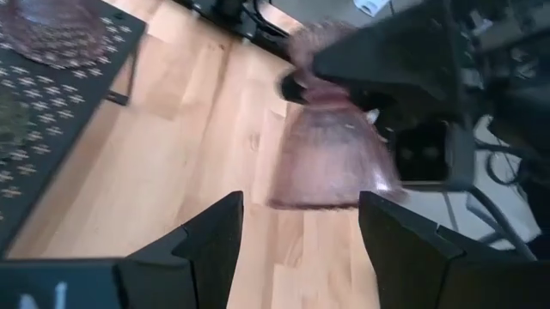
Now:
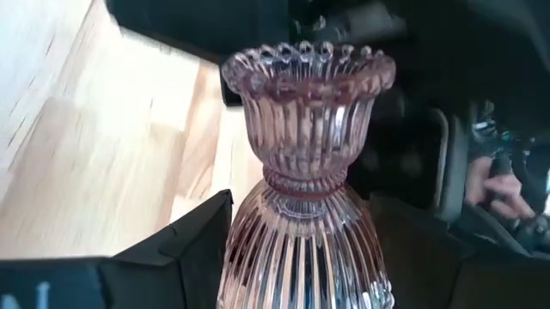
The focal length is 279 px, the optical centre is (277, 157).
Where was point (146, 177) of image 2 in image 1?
[251, 250]
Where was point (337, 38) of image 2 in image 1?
moved
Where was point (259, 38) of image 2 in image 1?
moved
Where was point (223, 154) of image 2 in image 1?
[310, 226]
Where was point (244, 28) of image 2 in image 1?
moved
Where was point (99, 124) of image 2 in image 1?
hidden
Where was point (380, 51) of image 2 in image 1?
moved
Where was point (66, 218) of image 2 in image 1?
hidden
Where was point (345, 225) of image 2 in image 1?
moved
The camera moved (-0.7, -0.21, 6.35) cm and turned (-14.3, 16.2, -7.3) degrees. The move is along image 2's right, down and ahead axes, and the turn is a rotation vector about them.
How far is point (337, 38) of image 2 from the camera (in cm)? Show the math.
Same point in image 1: it moved, so can't triangulate
Depth by eye ≈ 10.6 cm
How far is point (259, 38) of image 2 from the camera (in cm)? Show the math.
Same point in image 1: it moved, so can't triangulate
Depth by eye ≈ 9.6 cm
